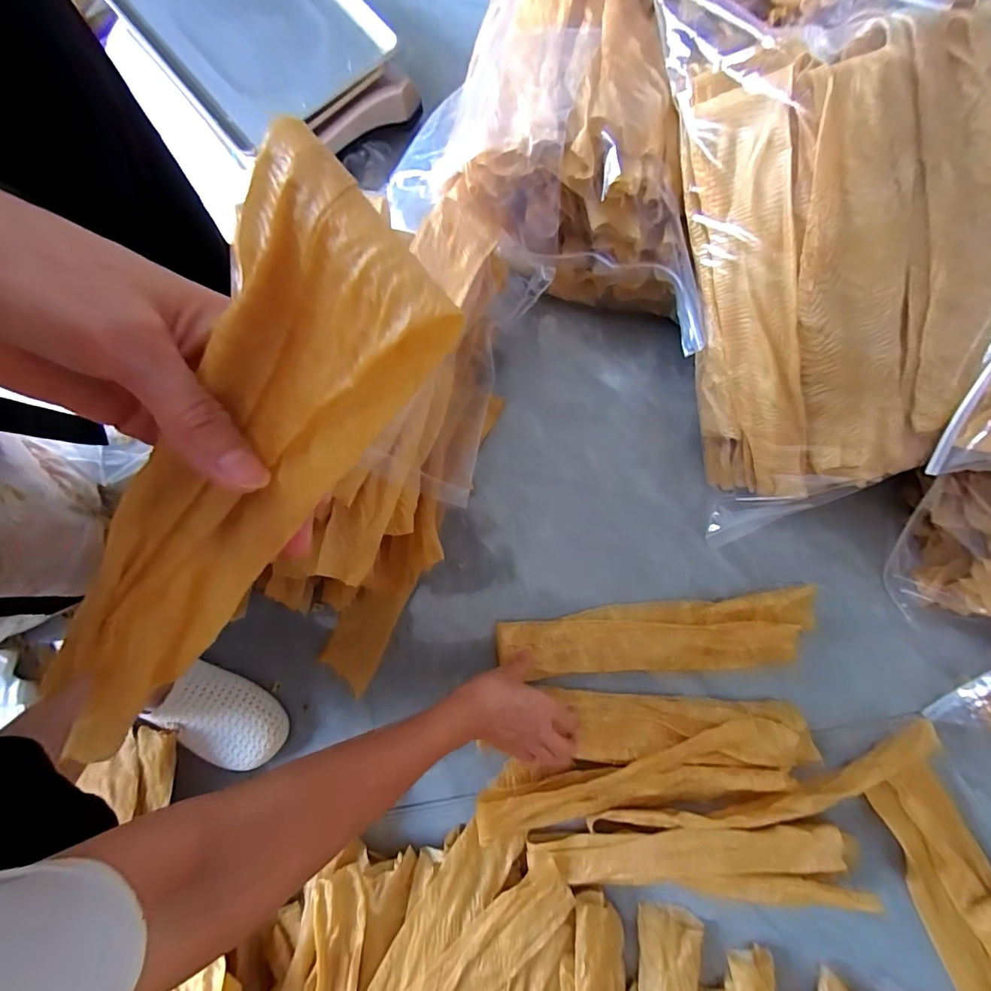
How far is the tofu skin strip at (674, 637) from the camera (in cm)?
53.7
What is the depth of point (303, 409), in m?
0.180
